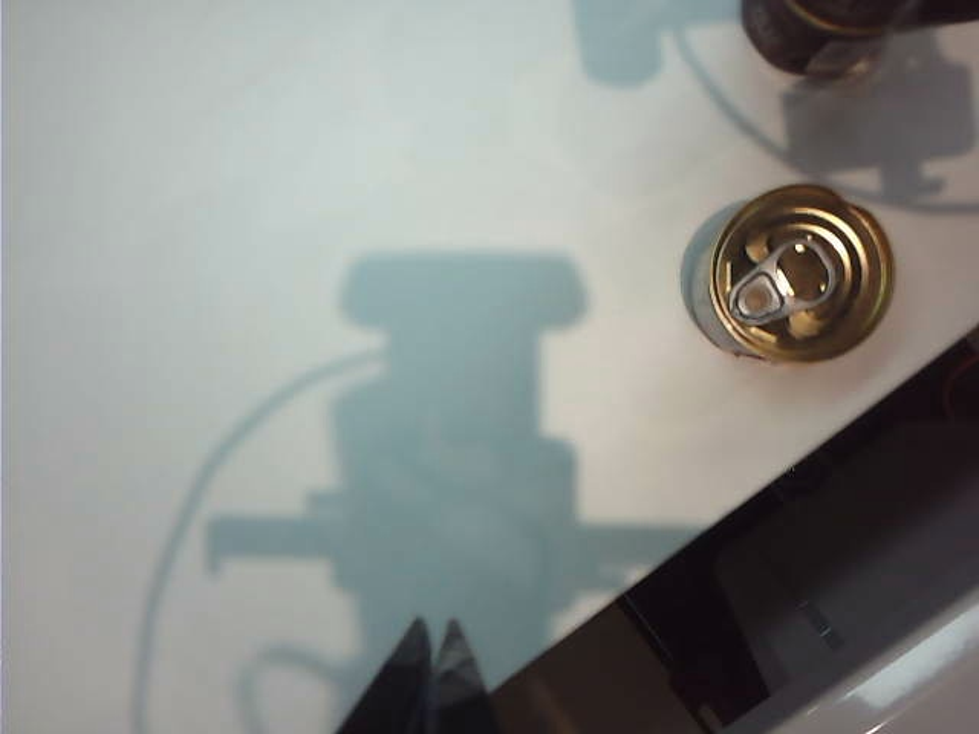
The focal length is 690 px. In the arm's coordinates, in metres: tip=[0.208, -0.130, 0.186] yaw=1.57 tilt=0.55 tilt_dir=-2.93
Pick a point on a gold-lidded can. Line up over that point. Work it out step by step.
Gold-lidded can: pixel (793, 282)
Going straight down, the gripper lands at: (534, 486)
Error right in the picture ≈ 0.082 m
Error up in the picture ≈ 0.071 m
Picture right, in the arm's axes = (cos(yaw), sin(yaw)) = (cos(1.57), sin(1.57)) = (0.001, 1.000)
Picture up, in the arm's axes = (-sin(yaw), cos(yaw)) = (-1.000, 0.001)
Move = error right × picture right + error up × picture up = 0.082 × (0.001, 1.000) + 0.071 × (-1.000, 0.001) = (-0.071, 0.082) m
New position = tip + move = (0.208, -0.130) + (-0.071, 0.082) = (0.137, -0.048) m
Distance to move = √((-0.071)² + 0.082²) = 0.108 m
Already lined up (within 0.02 m)? 0.108 ≥ 0.02, so no
